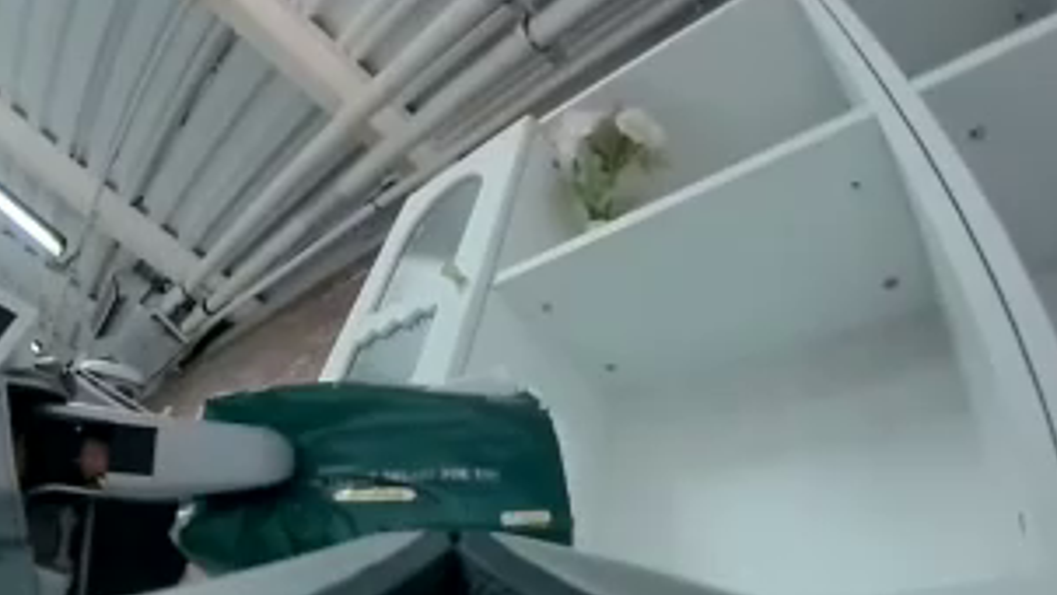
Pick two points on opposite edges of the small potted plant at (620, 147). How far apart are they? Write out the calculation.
Actual size ≈ 13.9 cm
Edge pixels: (563, 180), (658, 127)
Apparent size = sqrt((658 - 563)^2 + (180 - 127)^2) = 109 px
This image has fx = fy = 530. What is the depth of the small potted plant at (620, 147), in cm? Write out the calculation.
Depth = focal length * actual size / apparent size = 530 * 13.9 / 109 = 67.6 cm
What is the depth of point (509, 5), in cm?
133.8
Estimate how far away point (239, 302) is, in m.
2.727
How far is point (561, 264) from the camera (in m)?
0.515
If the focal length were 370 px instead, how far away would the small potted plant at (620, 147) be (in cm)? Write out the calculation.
Depth = focal length * actual size / apparent size = 370 * 13.9 / 109 = 47.2 cm
